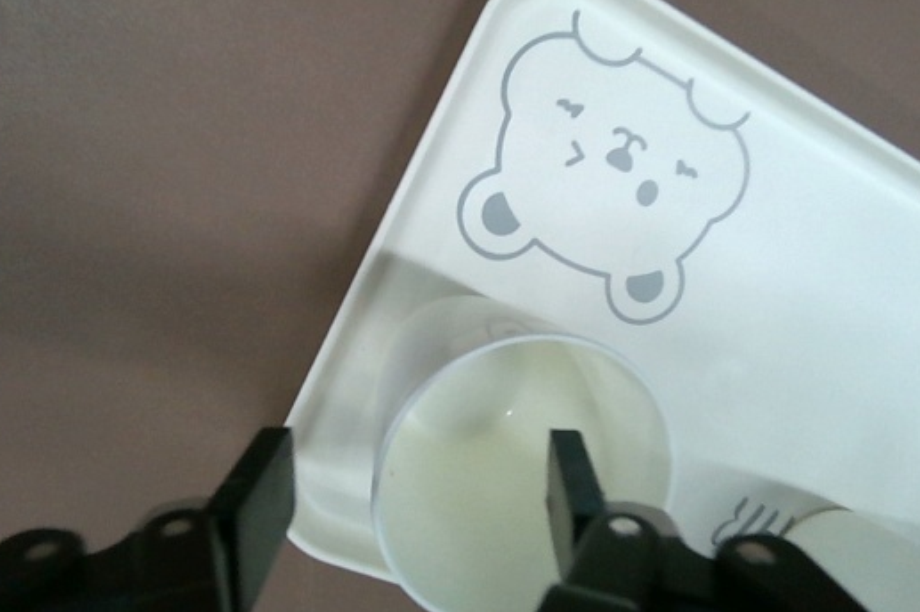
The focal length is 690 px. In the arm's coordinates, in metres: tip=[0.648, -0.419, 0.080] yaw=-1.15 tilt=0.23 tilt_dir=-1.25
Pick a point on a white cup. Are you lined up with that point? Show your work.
White cup: pixel (520, 475)
Where the gripper would land: (390, 400)
Offset right in the image: about 0.042 m
Offset up in the image: about -0.029 m
Image right, in the arm's axes = (cos(yaw), sin(yaw)) = (cos(-1.15), sin(-1.15)) = (0.408, -0.913)
Image up, in the arm's axes = (-sin(yaw), cos(yaw)) = (0.913, 0.408)
Move = offset right * image right + offset up * image up = 0.042 * (0.408, -0.913) + (-0.029) * (0.913, 0.408) = (-0.009, -0.050) m
Target = tip + move = (0.648, -0.419) + (-0.009, -0.050) = (0.639, -0.469) m
Distance to move = sqrt((-0.009)^2 + (-0.050)^2) = 0.051 m
Lined up (within 0.02 m)? 0.051 >= 0.02, so no
